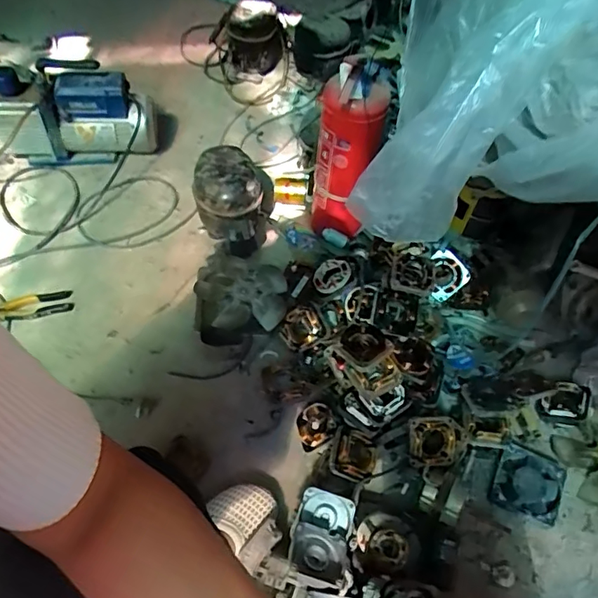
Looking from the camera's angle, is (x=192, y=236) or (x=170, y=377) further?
(x=192, y=236)

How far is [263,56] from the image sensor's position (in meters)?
1.42

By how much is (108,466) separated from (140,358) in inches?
27.19

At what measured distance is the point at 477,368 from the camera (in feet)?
3.15

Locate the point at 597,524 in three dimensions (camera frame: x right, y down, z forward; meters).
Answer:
(0.510, 0.385, 0.859)

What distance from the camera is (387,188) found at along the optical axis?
59.3cm

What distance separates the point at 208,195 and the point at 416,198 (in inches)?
23.04

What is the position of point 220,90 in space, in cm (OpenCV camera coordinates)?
(-22.8, -60.5, 146.4)

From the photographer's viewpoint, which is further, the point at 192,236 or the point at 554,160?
the point at 192,236

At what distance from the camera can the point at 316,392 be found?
3.095ft

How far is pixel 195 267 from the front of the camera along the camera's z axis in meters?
1.09

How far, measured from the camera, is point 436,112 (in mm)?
563

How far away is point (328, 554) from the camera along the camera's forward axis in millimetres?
749

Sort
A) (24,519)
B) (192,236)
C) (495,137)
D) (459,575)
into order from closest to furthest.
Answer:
(24,519) → (495,137) → (459,575) → (192,236)

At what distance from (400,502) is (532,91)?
2.176ft

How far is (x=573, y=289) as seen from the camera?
102.5 centimetres

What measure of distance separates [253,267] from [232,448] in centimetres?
38.6

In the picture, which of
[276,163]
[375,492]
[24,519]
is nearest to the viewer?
[24,519]

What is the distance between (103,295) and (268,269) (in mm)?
351

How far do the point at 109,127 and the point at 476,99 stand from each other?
94.1cm

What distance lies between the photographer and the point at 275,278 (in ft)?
3.34

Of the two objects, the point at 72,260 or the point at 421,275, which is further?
the point at 72,260

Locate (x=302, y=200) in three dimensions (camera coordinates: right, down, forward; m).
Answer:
(0.008, -0.238, 1.213)
